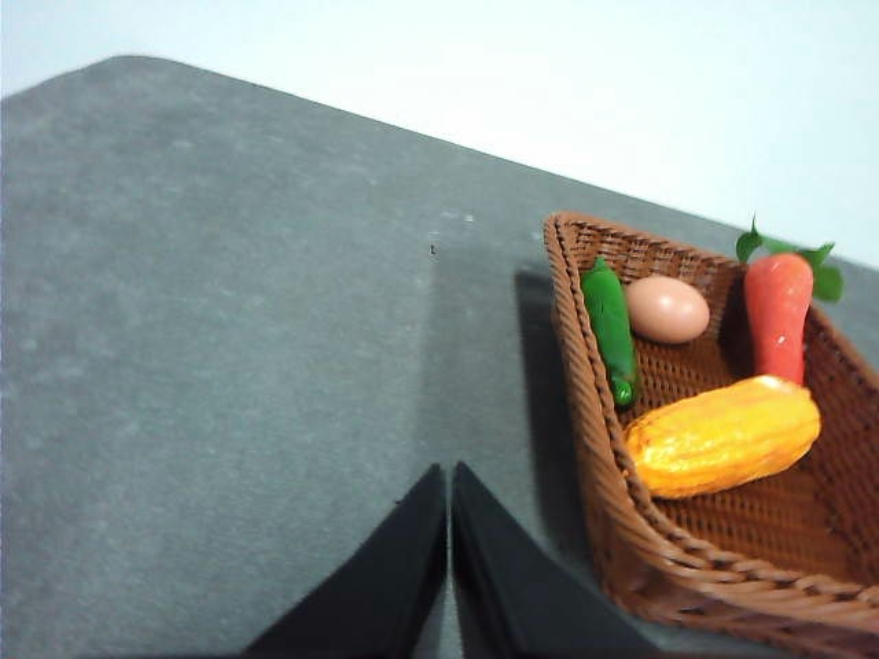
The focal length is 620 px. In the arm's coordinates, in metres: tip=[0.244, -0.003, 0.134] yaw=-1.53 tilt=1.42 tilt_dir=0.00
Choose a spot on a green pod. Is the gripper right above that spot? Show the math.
Green pod: at (609, 327)
Going straight down, the gripper lands: below the image
Error right in the image ≈ 0.115 m
Error up in the image ≈ 0.230 m
Image right, in the arm's axes = (cos(yaw), sin(yaw)) = (cos(-1.53), sin(-1.53)) = (0.041, -0.999)
Image up, in the arm's axes = (-sin(yaw), cos(yaw)) = (0.999, 0.041)
Move = error right × image right + error up × image up = 0.115 × (0.041, -0.999) + 0.230 × (0.999, 0.041) = (0.234, -0.105) m
Goal = tip + move = (0.244, -0.003) + (0.234, -0.105) = (0.478, -0.108) m
Distance to move = √(0.234² + (-0.105)²) = 0.256 m
Lined up (within 0.02 m)? 0.256 ≥ 0.02, so no
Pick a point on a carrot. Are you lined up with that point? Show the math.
Carrot: at (778, 316)
Going straight down, the gripper lands: below the image
Error right in the image ≈ 0.227 m
Error up in the image ≈ 0.258 m
Image right, in the arm's axes = (cos(yaw), sin(yaw)) = (cos(-1.53), sin(-1.53)) = (0.041, -0.999)
Image up, in the arm's axes = (-sin(yaw), cos(yaw)) = (0.999, 0.041)
Move = error right × image right + error up × image up = 0.227 × (0.041, -0.999) + 0.258 × (0.999, 0.041) = (0.267, -0.216) m
Goal = tip + move = (0.244, -0.003) + (0.267, -0.216) = (0.511, -0.219) m
Distance to move = √(0.267² + (-0.216)²) = 0.343 m
Lined up (within 0.02 m)? 0.343 ≥ 0.02, so no
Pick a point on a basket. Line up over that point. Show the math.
Basket: at (594, 412)
Going straight down, the gripper lands: below the image
Error right in the image ≈ 0.074 m
Error up in the image ≈ 0.112 m
Image right, in the arm's axes = (cos(yaw), sin(yaw)) = (cos(-1.53), sin(-1.53)) = (0.041, -0.999)
Image up, in the arm's axes = (-sin(yaw), cos(yaw)) = (0.999, 0.041)
Move = error right × image right + error up × image up = 0.074 × (0.041, -0.999) + 0.112 × (0.999, 0.041) = (0.115, -0.069) m
Goal = tip + move = (0.244, -0.003) + (0.115, -0.069) = (0.359, -0.072) m
Distance to move = √(0.115² + (-0.069)²) = 0.134 m
Lined up already (within 0.02 m)? 0.134 ≥ 0.02, so no
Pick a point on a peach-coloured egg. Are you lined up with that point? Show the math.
Peach-coloured egg: at (666, 310)
Going straight down, the gripper lands: below the image
Error right in the image ≈ 0.164 m
Error up in the image ≈ 0.271 m
Image right, in the arm's axes = (cos(yaw), sin(yaw)) = (cos(-1.53), sin(-1.53)) = (0.041, -0.999)
Image up, in the arm's axes = (-sin(yaw), cos(yaw)) = (0.999, 0.041)
Move = error right × image right + error up × image up = 0.164 × (0.041, -0.999) + 0.271 × (0.999, 0.041) = (0.277, -0.153) m
Goal = tip + move = (0.244, -0.003) + (0.277, -0.153) = (0.521, -0.156) m
Distance to move = √(0.277² + (-0.153)²) = 0.316 m
Lined up (within 0.02 m)? 0.316 ≥ 0.02, so no
